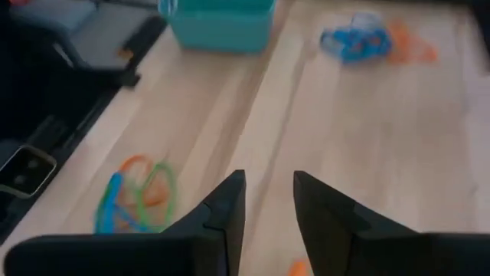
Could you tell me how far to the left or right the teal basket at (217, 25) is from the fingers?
48 mm to the left
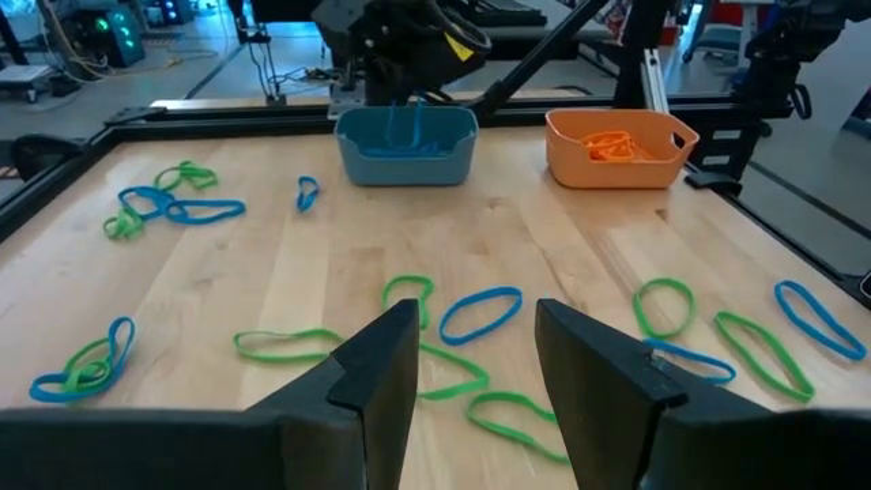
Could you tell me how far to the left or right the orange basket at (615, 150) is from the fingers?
185 mm to the right
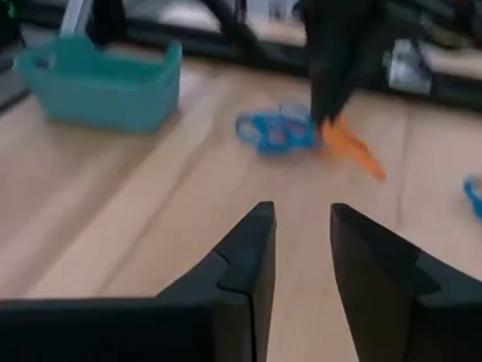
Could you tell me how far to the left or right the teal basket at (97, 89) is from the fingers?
170 mm to the left
